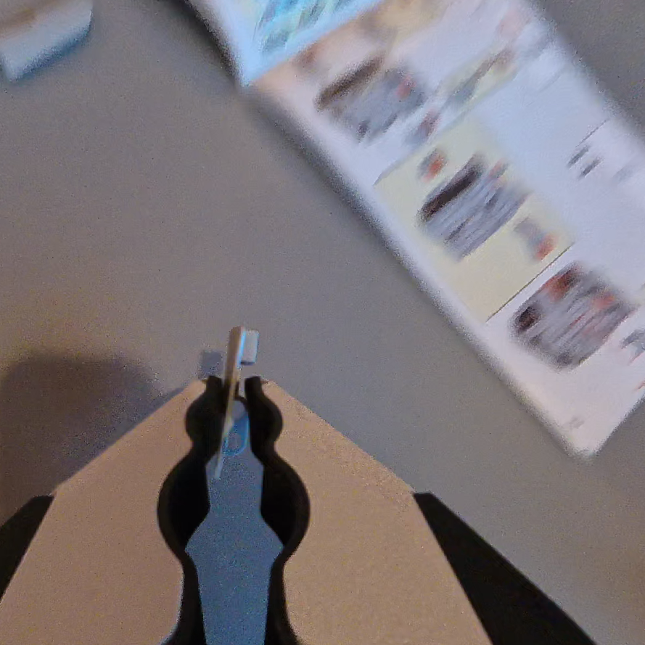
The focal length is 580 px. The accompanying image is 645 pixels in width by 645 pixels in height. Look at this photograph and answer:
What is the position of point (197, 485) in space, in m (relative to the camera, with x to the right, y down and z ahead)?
(-0.023, 0.030, 0.099)

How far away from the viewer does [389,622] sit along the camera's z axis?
0.228 feet

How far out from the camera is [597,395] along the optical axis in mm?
229

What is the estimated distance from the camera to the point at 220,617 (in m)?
0.159

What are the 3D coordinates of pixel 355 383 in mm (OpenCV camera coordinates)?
(10, 24, 204)

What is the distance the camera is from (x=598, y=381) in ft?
0.761

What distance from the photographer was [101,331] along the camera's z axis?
18.5 centimetres

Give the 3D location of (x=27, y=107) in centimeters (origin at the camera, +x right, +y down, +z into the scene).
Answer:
(-10.5, -7.2, 21.1)

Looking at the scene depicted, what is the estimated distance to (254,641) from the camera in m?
0.159

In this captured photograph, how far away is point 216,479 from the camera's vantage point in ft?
0.577

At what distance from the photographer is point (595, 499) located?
8.37 inches

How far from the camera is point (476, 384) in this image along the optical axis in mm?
218
